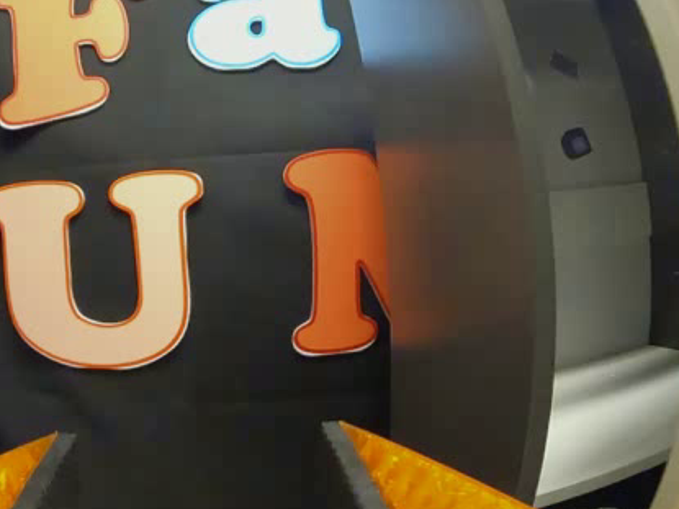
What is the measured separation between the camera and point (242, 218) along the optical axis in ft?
2.215

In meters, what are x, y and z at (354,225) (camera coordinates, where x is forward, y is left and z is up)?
(0.690, -0.020, 0.043)

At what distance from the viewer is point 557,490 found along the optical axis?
290 millimetres

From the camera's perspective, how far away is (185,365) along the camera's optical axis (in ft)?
2.173

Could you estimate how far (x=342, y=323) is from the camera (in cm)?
68.8

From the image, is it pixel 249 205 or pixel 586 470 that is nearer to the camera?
pixel 586 470

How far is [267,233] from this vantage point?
0.680 metres

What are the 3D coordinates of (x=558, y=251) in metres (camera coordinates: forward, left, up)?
(0.608, -0.273, -0.003)

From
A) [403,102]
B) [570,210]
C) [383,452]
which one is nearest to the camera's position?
[383,452]

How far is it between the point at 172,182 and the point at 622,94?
655 mm

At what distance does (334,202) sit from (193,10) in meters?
0.396

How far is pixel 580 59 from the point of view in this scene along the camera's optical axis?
24.84 inches

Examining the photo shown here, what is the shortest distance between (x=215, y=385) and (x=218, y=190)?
29.8cm

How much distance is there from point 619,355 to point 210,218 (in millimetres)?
587

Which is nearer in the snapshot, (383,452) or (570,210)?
(383,452)

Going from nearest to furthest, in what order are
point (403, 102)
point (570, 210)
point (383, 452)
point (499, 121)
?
point (383, 452)
point (499, 121)
point (403, 102)
point (570, 210)

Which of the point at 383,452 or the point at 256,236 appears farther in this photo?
the point at 256,236

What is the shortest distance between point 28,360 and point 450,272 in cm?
58.4

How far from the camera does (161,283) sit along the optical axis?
64.9cm

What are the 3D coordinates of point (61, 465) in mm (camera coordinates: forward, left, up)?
(118, 70, -69)

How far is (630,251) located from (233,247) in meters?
0.536

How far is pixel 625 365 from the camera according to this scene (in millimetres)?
551

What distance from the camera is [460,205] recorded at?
392mm
